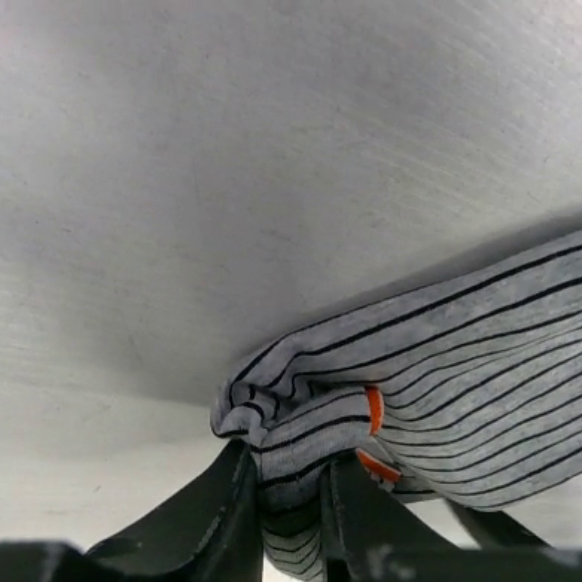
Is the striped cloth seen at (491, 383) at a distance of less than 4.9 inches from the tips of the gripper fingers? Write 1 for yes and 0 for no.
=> 1
